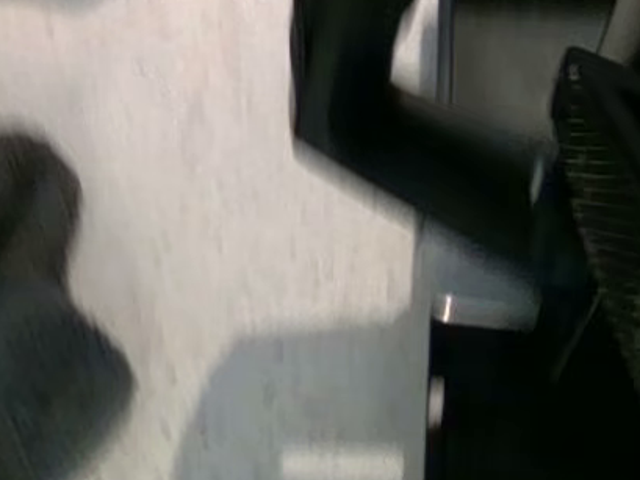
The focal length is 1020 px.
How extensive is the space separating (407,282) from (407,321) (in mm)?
11

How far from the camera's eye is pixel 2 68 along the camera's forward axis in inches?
12.13

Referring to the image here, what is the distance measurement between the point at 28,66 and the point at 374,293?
13.1 centimetres

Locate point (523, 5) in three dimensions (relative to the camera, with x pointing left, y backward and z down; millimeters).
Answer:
(-61, -314, -72)

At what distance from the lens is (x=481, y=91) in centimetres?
30.0

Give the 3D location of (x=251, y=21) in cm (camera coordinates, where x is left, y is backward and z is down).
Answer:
(2.2, -32.0, -7.0)

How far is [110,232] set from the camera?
0.277 meters

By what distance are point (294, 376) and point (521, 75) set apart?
0.114 metres

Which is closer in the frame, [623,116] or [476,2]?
[623,116]

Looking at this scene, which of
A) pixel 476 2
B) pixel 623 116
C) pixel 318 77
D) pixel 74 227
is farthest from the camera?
pixel 476 2

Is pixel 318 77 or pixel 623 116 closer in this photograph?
pixel 623 116

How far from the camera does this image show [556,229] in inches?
8.05

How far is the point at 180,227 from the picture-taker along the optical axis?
0.278 metres

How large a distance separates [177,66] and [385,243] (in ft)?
0.288

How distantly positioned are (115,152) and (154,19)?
0.054m

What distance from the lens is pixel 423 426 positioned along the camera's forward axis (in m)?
0.251

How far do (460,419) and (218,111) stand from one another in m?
0.115

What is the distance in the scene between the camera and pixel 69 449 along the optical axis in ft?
0.788

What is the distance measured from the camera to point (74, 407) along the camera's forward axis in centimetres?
24.0

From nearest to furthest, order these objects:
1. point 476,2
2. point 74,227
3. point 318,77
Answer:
point 318,77
point 74,227
point 476,2

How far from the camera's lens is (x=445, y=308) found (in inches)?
10.22

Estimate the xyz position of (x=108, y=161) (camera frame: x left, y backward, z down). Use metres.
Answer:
(0.062, -0.289, -0.023)
